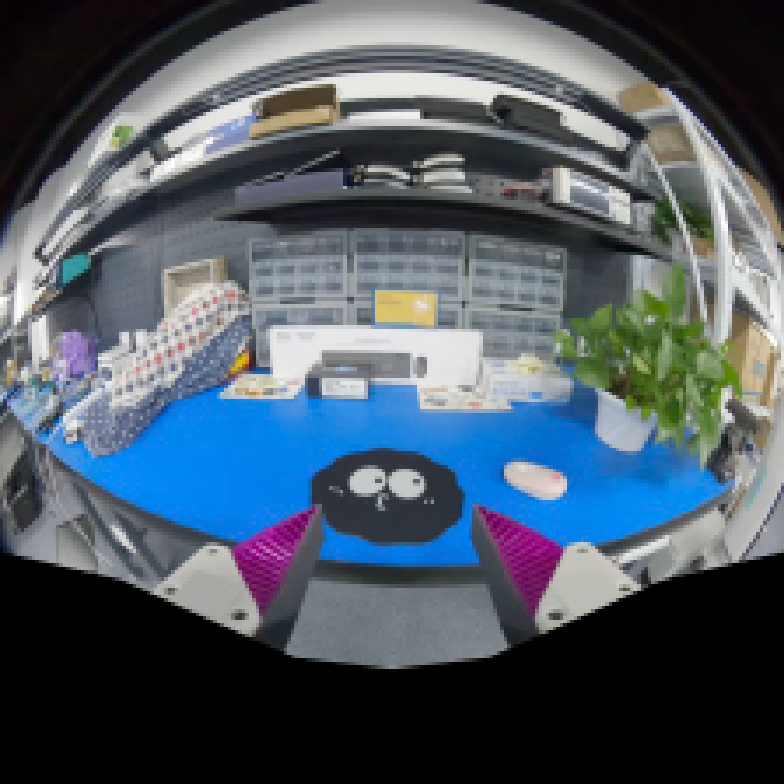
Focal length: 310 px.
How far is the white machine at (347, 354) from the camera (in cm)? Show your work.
Actual span ≈ 54.0 cm
Edge pixels: (270, 352), (480, 358)
Span in the image = √((480 − 270)² + (358 − 352)²) = 210 px
Distance from the camera = focal length × actual span ÷ span in the image = 310 × 54.0 ÷ 210 = 79.7 cm
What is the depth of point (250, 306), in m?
0.848
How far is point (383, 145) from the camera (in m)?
0.683
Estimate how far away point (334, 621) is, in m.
0.866
